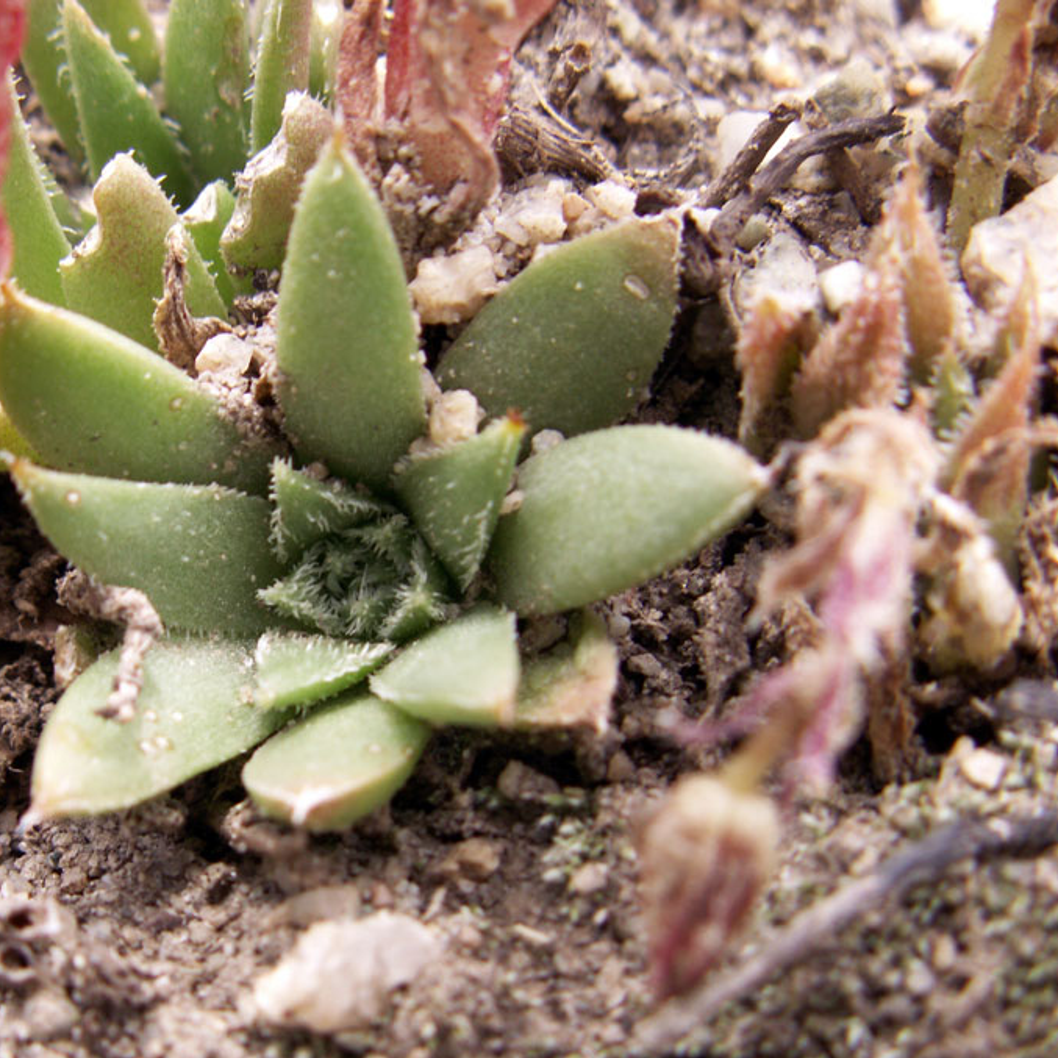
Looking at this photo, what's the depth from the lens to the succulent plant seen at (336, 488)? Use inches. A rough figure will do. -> approx. 3 in
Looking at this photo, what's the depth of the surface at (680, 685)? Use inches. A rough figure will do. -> approx. 3 in
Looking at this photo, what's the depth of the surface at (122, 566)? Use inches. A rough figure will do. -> approx. 3 in
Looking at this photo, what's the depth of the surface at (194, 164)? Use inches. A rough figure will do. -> approx. 4 in
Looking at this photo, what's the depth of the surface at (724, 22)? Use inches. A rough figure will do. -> approx. 4 in
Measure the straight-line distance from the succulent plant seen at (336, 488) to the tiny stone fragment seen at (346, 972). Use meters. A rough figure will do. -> approx. 0.02 m
